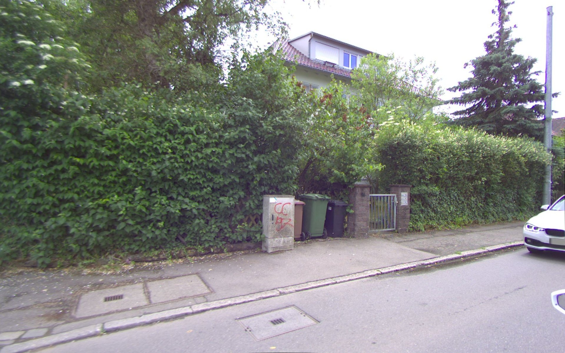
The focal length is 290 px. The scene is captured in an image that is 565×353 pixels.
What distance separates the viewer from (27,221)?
4.53 metres

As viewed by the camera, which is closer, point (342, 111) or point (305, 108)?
point (305, 108)

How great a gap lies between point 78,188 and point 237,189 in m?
2.64

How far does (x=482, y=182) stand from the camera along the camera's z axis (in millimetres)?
11332

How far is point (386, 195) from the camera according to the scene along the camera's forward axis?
8384 millimetres

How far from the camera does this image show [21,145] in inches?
168

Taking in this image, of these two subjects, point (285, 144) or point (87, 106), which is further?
point (285, 144)

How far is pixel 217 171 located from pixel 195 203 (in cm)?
71

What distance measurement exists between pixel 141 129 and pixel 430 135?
7.91m

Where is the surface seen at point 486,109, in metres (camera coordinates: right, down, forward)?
(10.61, -3.48, 15.19)

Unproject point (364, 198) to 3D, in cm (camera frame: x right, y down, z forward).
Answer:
(213, 52, 776)

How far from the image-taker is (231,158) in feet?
18.6

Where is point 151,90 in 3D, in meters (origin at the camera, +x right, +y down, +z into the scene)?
(-2.25, -1.44, 4.91)

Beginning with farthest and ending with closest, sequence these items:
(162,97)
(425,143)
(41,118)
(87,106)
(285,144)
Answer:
1. (425,143)
2. (285,144)
3. (162,97)
4. (87,106)
5. (41,118)

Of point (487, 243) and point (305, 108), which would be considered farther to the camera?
point (487, 243)

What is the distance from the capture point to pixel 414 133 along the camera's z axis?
338 inches

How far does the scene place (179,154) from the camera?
530cm

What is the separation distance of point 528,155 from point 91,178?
47.2ft

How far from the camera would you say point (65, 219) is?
446cm

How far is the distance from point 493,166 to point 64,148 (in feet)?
43.4

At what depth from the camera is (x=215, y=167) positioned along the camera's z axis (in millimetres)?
5668

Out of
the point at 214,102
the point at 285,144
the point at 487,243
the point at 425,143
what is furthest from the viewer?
the point at 425,143

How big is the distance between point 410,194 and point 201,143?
21.0 ft
